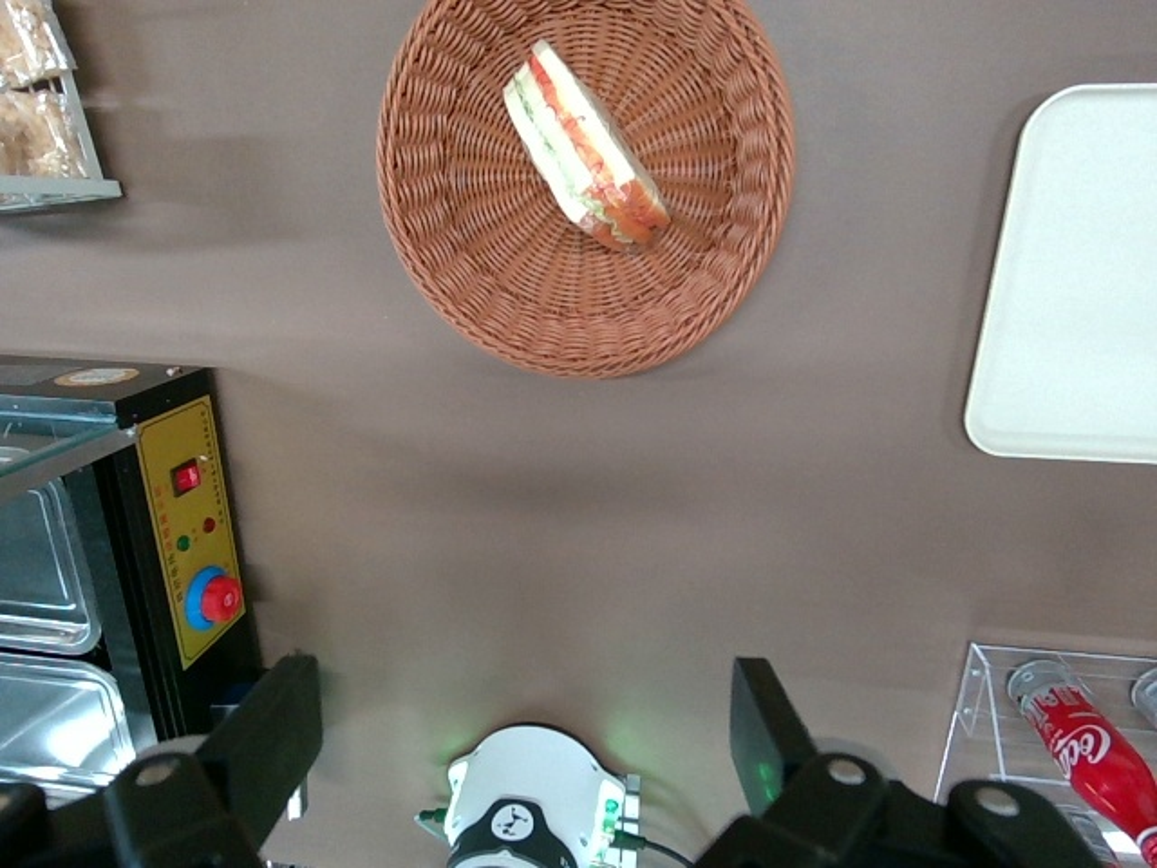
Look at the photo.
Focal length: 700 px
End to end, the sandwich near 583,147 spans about 146 mm.
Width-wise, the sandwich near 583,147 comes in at 51 mm.
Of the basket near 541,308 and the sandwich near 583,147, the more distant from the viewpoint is the basket.
